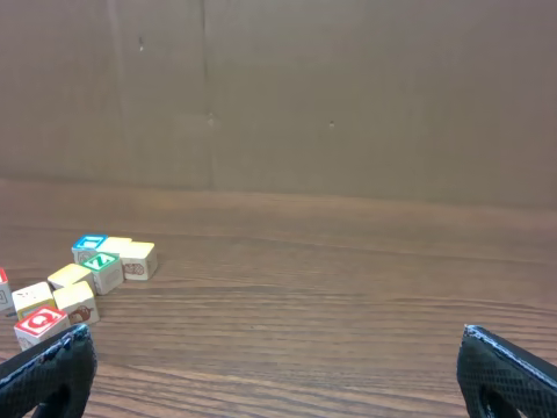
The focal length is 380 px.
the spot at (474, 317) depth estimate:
14.7 in
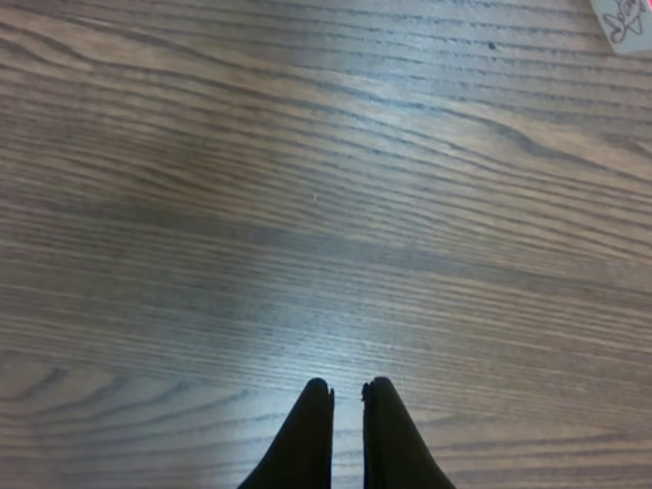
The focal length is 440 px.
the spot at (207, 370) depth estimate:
9.0 in
